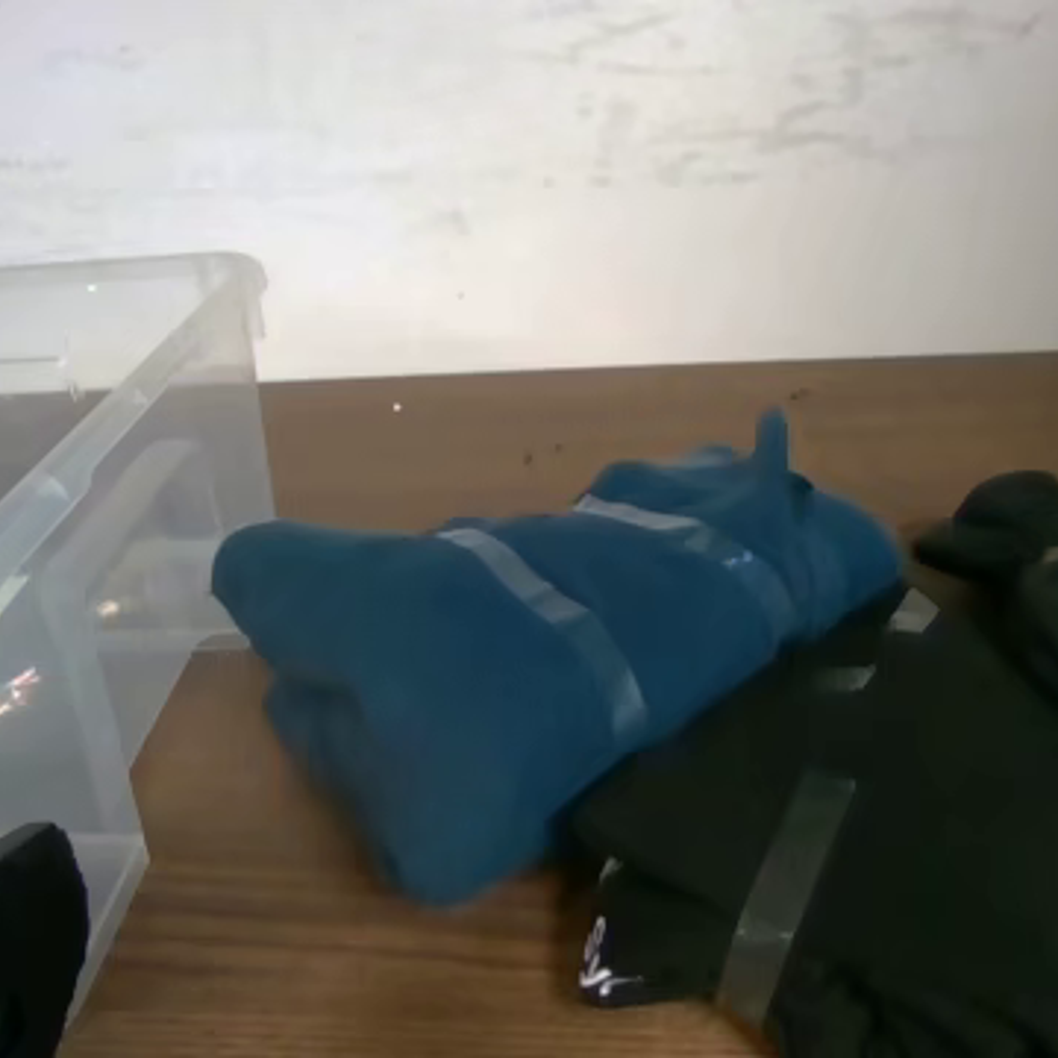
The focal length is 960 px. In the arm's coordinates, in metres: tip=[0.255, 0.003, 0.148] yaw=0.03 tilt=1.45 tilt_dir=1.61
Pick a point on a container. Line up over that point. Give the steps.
Container: at (19, 401)
Going straight down, the gripper lands: below the image
Gap right in the image ≈ -0.219 m
Gap up in the image ≈ 0.296 m
Image right, in the arm's axes = (cos(yaw), sin(yaw)) = (cos(0.03), sin(0.03)) = (1.000, 0.030)
Image up, in the arm's axes = (-sin(yaw), cos(yaw)) = (-0.030, 1.000)
Move = gap right · image right + gap up · image up = -0.219 · (1.000, 0.030) + 0.296 · (-0.030, 1.000) = (-0.228, 0.289) m
Goal = tip + move = (0.255, 0.003) + (-0.228, 0.289) = (0.027, 0.292) m
Distance to move = √((-0.228)² + 0.289²) = 0.368 m
Lined up to begin with (within 0.02 m)? 0.368 ≥ 0.02, so no
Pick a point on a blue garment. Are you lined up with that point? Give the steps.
Blue garment: at (495, 650)
Going straight down, the gripper lands: below the image
Gap right in the image ≈ -0.018 m
Gap up in the image ≈ 0.144 m
Image right, in the arm's axes = (cos(yaw), sin(yaw)) = (cos(0.03), sin(0.03)) = (1.000, 0.030)
Image up, in the arm's axes = (-sin(yaw), cos(yaw)) = (-0.030, 1.000)
Move = gap right · image right + gap up · image up = -0.018 · (1.000, 0.030) + 0.144 · (-0.030, 1.000) = (-0.022, 0.143) m
Goal = tip + move = (0.255, 0.003) + (-0.022, 0.143) = (0.233, 0.146) m
Distance to move = √((-0.022)² + 0.143²) = 0.145 m
Lined up (within 0.02 m)? 0.145 ≥ 0.02, so no
